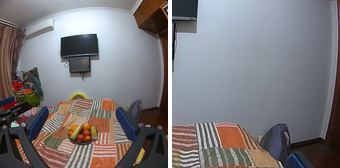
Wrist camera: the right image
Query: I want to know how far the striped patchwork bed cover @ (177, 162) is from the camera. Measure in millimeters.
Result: 610 mm
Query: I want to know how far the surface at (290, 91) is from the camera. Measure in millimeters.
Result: 1975 mm
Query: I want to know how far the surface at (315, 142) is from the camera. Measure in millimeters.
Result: 2338 mm
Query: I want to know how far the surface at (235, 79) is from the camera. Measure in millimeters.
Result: 1640 mm
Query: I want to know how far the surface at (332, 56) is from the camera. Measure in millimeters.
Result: 2259 mm
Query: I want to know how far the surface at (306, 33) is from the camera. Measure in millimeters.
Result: 1992 mm
